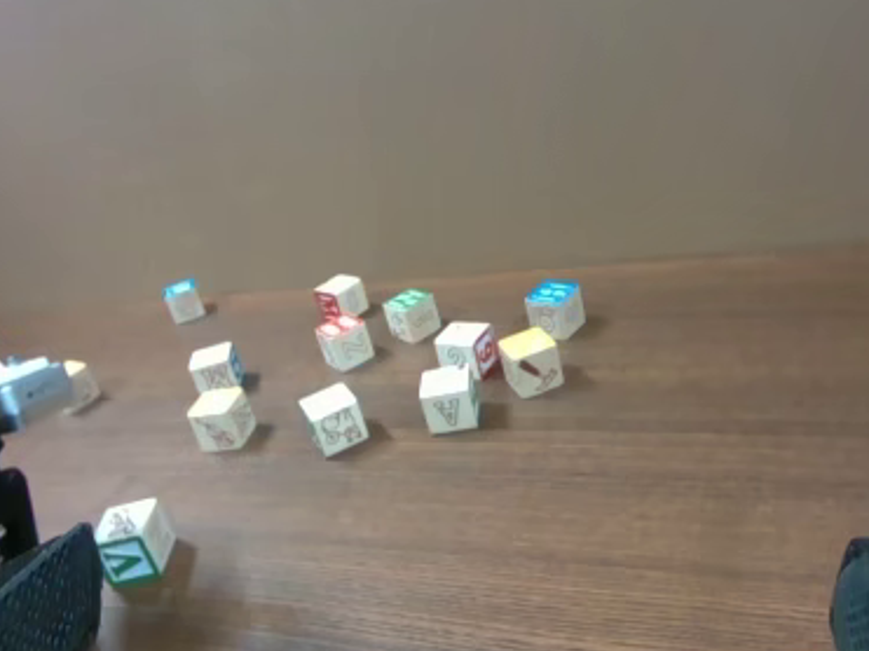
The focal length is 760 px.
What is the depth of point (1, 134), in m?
0.763
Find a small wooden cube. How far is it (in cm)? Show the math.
Location: (134, 530)
Opposite edges: (128, 503), (145, 581)
Size in the image = √((145 − 128)² + (581 − 503)²) = 80 px
Actual size ≈ 4.1 cm
Depth = focal length × actual size ÷ size in the image = 760 × 4.1 ÷ 80 = 38.9 cm
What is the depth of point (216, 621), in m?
0.358
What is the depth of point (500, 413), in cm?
46.3
